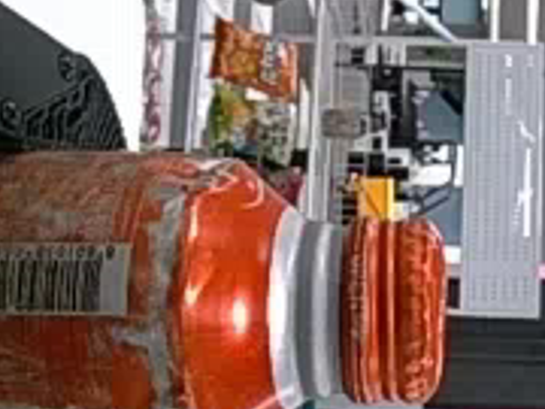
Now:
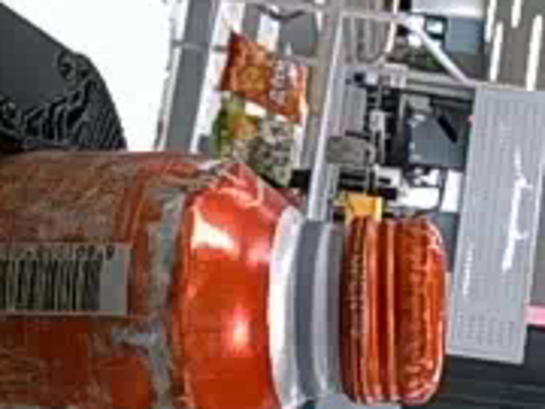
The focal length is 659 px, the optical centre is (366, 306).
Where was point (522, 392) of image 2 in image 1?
[543, 346]
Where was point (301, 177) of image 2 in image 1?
[300, 156]
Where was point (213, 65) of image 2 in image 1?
[201, 52]
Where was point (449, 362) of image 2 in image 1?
[466, 323]
